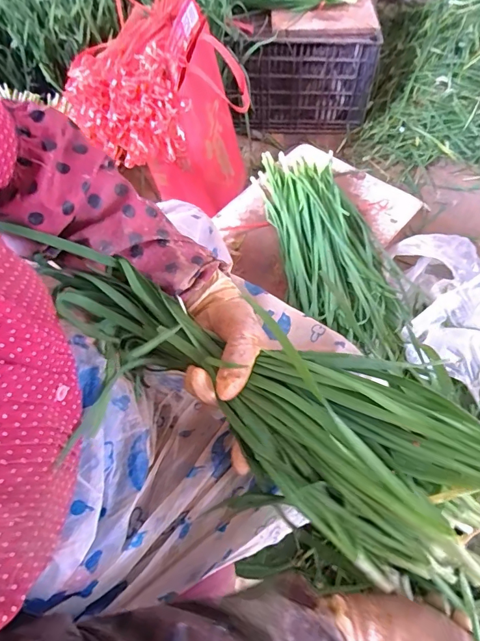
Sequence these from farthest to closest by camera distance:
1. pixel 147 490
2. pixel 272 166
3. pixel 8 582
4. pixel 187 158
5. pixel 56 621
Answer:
pixel 187 158, pixel 272 166, pixel 147 490, pixel 56 621, pixel 8 582

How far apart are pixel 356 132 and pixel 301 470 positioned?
1238mm

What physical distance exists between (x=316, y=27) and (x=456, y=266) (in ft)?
2.683

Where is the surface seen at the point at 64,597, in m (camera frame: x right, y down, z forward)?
(-0.120, 0.191, 0.275)

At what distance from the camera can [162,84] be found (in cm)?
72.7

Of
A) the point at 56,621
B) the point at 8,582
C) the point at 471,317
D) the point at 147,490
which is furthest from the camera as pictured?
the point at 471,317

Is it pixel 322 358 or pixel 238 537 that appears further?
pixel 238 537

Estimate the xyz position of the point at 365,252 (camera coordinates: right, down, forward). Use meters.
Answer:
(0.229, -0.121, 0.720)

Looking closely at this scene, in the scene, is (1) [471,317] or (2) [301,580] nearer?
(2) [301,580]

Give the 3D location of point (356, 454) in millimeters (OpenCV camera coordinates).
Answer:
(89, 102, 289)

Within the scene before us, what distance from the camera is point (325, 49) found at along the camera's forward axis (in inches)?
44.73

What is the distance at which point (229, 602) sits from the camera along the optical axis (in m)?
0.277

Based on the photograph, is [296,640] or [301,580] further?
[301,580]

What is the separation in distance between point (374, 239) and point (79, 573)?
0.700 meters

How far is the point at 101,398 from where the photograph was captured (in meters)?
0.327

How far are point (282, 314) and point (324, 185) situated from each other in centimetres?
32.6

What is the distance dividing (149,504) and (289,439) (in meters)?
0.133

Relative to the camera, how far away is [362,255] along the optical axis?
709 mm

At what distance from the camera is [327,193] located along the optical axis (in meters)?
0.752

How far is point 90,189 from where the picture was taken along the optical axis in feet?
1.183

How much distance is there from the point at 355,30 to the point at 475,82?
378 mm

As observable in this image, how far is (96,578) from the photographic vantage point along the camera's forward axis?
0.287 meters

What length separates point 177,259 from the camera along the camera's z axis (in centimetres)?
37.4
